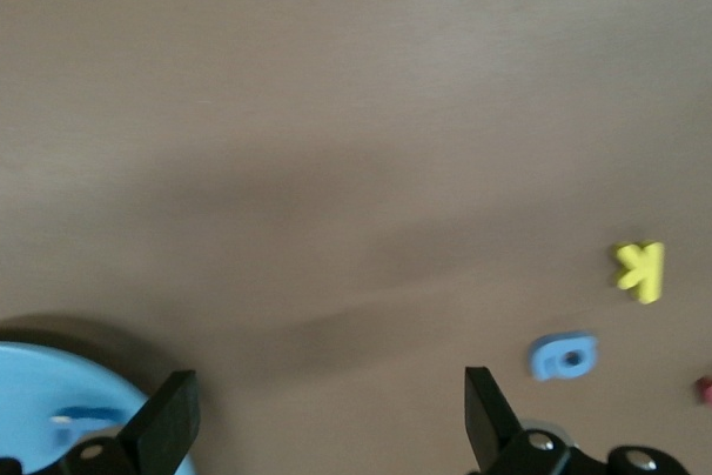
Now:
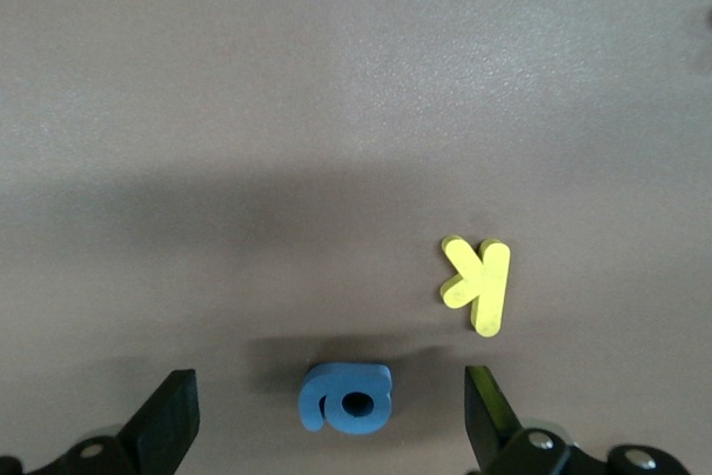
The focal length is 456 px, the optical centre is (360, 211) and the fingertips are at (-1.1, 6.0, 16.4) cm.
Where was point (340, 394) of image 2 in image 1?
[560, 354]
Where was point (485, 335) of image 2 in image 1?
[648, 302]
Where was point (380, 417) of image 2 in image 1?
[588, 364]
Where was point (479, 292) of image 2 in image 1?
[645, 275]
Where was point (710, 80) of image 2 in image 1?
out of view
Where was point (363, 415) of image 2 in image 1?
[577, 364]
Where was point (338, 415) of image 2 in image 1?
[561, 367]
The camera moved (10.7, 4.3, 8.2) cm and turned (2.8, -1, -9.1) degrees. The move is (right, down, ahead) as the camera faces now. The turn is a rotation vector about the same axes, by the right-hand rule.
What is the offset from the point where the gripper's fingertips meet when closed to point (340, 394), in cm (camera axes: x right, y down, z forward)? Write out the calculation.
In image 1: (560, 354)
Lens distortion: small
Without the rotation = (560, 354) rotated by (-2.8, 1, 9.1) degrees = (546, 411)
Parallax in x = 546 - 340 = 206 px
Pixels from centre = 546 - 360 = 186 px
Depth = (focal length * move right - pixels from centre * move ahead) / parallax = (456 * 10.7 - 186 * 8.2) / 206 = (4879.2 - 1525.2) / 206 = 3354 / 206 = 16.3 cm
Right of the camera = (x - centre x) * depth / focal length = (340 - 360) * 16.3 / 456 = -0.7 cm
Down from the camera = (y - centre y) * depth / focal length = (394 - 211) * 16.3 / 456 = 6.5 cm
Offset = (right, down, depth) - fingertips = (-0.7, 6.5, 16.3) - (-1.1, 6.0, 16.4) = (0.4, 0.5, -0.1) cm
Would closing now pinch that exact spot? yes
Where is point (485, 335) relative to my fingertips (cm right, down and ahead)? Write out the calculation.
In image 1: (648, 302)
Lens distortion: small
Without the rotation = (648, 302) rotated by (-2.8, 1, 9.1) degrees = (643, 373)
Parallax in x = 643 - 485 = 158 px
Pixels from centre = 643 - 360 = 283 px
Depth = (focal length * move right - pixels from centre * move ahead) / parallax = (456 * 10.7 - 283 * 8.2) / 158 = (4879.2 - 2320.6) / 158 = 2558.6 / 158 = 16.2 cm
Right of the camera = (x - centre x) * depth / focal length = (485 - 360) * 16.2 / 456 = 4.4 cm
Down from the camera = (y - centre y) * depth / focal length = (335 - 211) * 16.2 / 456 = 4.4 cm
Offset = (right, down, depth) - fingertips = (4.4, 4.4, 16.2) - (-1.1, 6.0, 16.4) = (5.5, -1.6, -0.2) cm
Would closing now pinch that exact spot? no
